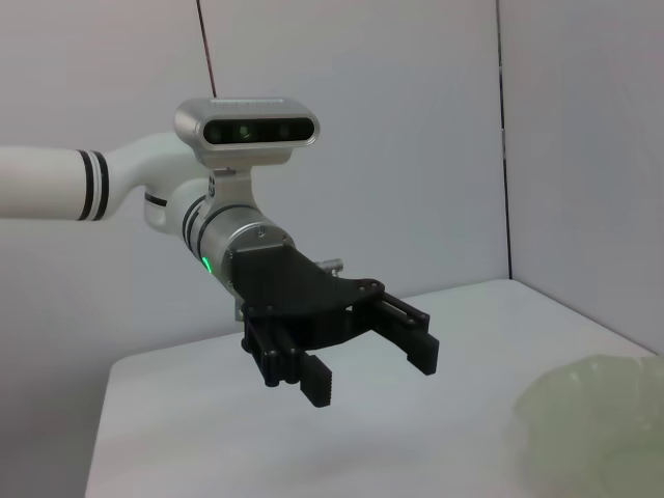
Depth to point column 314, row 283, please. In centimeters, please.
39.6 cm.
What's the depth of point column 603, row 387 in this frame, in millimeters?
558 mm.
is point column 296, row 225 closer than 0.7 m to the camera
No.
